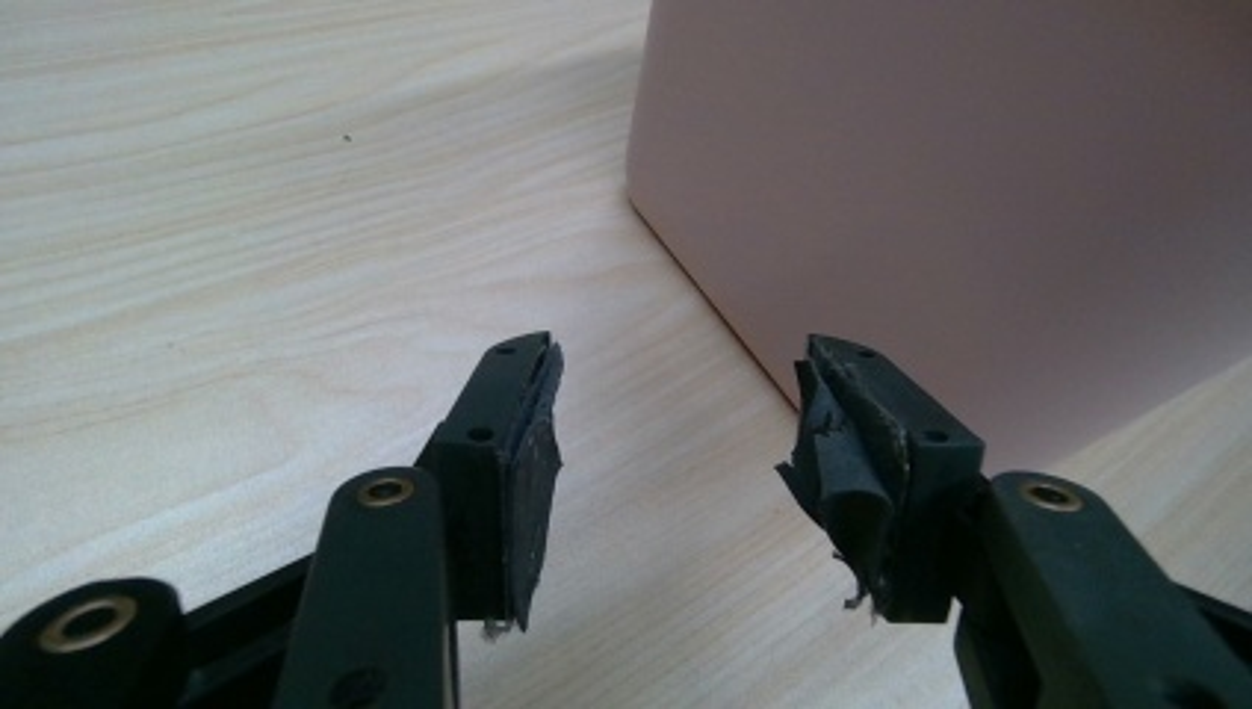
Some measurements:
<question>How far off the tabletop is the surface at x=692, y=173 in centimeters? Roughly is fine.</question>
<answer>3 centimetres</answer>
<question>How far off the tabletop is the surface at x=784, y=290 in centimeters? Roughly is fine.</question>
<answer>3 centimetres</answer>
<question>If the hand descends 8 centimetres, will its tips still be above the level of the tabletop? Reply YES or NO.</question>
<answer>NO</answer>
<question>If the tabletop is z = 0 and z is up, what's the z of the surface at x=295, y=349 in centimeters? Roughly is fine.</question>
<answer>0 centimetres</answer>
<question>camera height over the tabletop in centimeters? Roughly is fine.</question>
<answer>15 centimetres</answer>
